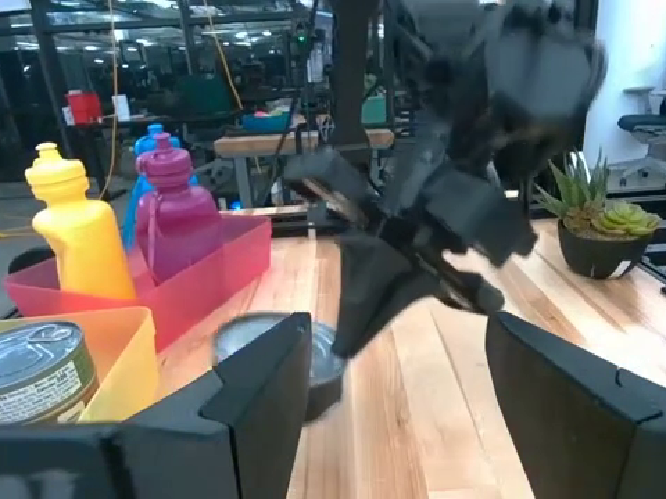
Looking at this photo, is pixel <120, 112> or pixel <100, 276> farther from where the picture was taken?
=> Pixel <120, 112>.
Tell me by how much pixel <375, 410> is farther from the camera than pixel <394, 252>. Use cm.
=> 5.9 cm.
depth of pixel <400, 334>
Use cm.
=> 43.9 cm.
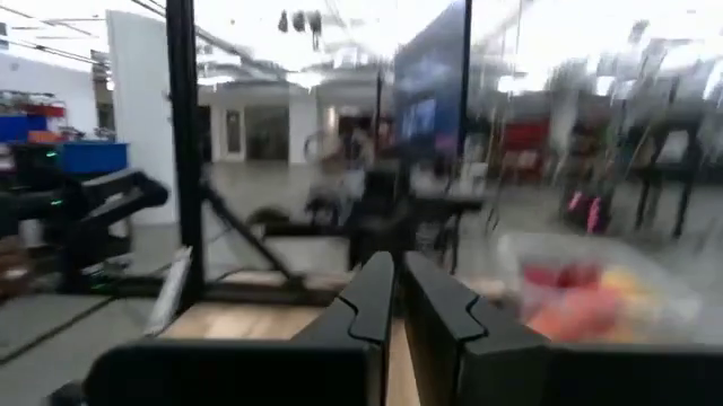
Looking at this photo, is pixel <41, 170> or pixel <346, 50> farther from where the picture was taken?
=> Pixel <346, 50>.
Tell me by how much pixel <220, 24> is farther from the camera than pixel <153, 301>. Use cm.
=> 375.4 cm.
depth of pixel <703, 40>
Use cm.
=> 365.5 cm.
